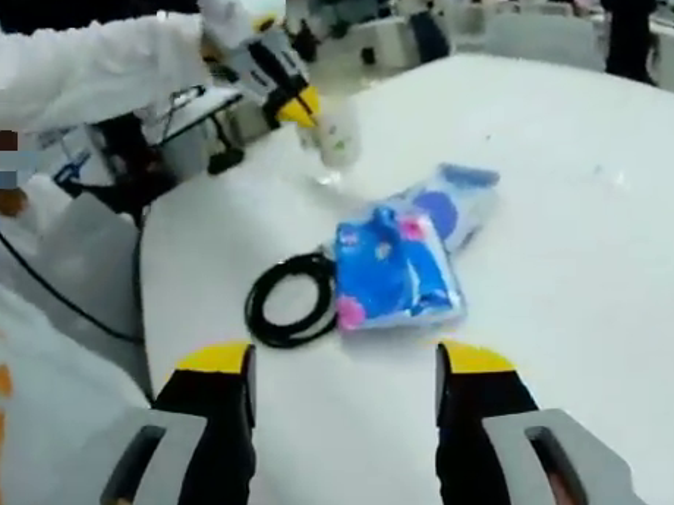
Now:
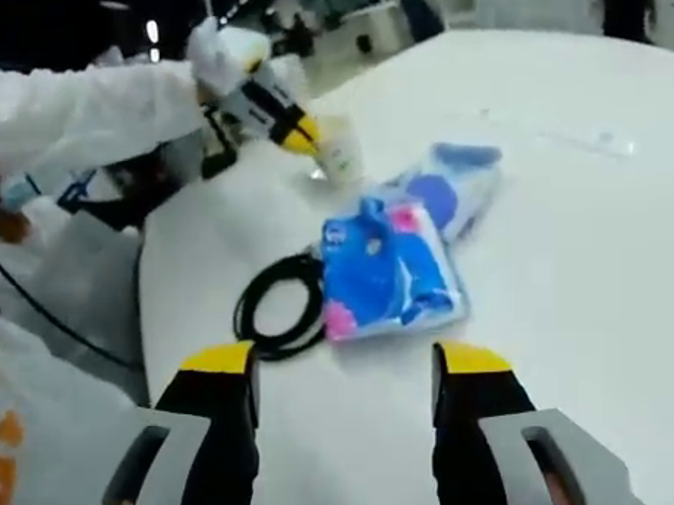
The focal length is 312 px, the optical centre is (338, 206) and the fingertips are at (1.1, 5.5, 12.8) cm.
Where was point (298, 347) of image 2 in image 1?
[308, 337]
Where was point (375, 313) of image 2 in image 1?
[385, 308]
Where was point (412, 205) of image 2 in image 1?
[418, 216]
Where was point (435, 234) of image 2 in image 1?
[438, 243]
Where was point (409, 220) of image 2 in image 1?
[415, 229]
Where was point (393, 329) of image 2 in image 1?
[401, 322]
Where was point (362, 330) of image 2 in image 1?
[372, 321]
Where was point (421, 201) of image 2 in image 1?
[427, 213]
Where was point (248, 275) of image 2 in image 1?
[259, 269]
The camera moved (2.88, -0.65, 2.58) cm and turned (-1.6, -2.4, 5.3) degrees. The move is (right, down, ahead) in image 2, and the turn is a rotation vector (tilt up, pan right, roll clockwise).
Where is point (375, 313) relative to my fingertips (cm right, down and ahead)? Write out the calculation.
Match in image 1: (385, 308)
Lens distortion: small
With the camera's turn undone = (385, 308) rotated by (1.6, 2.4, -5.3) degrees = (407, 294)
Shift in x = 407 − 375 = 32 px
Pixels from centre = 407 − 338 = 69 px
Depth = (focal length × move right − pixels from centre × move ahead) ÷ shift = (312 × 2.88 − 69 × 2.58) ÷ 32 = (898.56 − 178.02) ÷ 32 = 720.54 ÷ 32 = 22.5 cm
Right of the camera ≈ 2.8 cm
Down from the camera ≈ 8.2 cm
Offset = (right, down, depth) − fingertips = (2.8, 8.2, 22.5) − (1.1, 5.5, 12.8) = (1.7, 2.7, 9.7) cm
If I closed now, would that point be between the fingertips? no
